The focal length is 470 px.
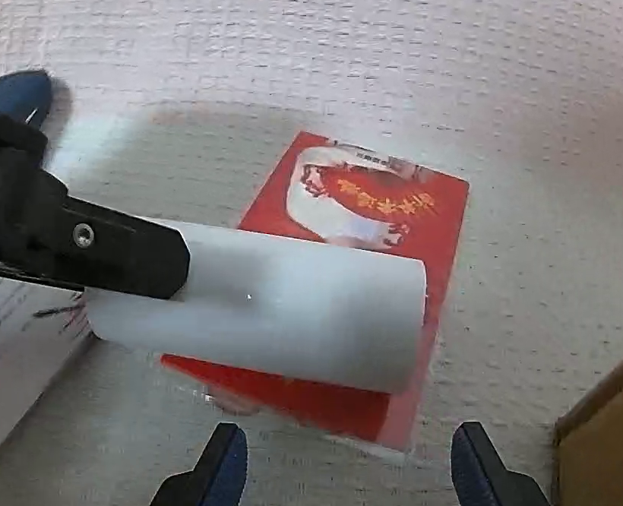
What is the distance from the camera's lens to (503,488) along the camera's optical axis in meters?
0.077

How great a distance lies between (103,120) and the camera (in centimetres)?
24.2

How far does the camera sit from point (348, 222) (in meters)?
0.201

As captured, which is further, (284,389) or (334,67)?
(334,67)

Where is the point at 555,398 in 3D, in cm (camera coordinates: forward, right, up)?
(15.4, 9.2, -5.4)

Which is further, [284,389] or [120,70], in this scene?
[120,70]

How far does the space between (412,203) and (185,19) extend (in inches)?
6.46

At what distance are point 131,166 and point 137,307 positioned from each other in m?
0.118

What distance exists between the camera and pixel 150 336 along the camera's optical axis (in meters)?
0.124

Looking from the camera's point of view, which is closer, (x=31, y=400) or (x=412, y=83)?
(x=31, y=400)

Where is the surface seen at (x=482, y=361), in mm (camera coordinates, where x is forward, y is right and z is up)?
(163, 64, -40)

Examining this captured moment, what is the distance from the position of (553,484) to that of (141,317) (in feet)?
0.470

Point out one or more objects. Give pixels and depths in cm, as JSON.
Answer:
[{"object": "pink cartoon mat", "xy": [343, 25], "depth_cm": 23.5}]

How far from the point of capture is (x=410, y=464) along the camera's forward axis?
134 mm

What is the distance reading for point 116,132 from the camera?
234 mm

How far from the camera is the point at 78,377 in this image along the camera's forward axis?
5.58 inches

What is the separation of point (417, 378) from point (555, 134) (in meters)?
0.182

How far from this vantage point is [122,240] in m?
0.103
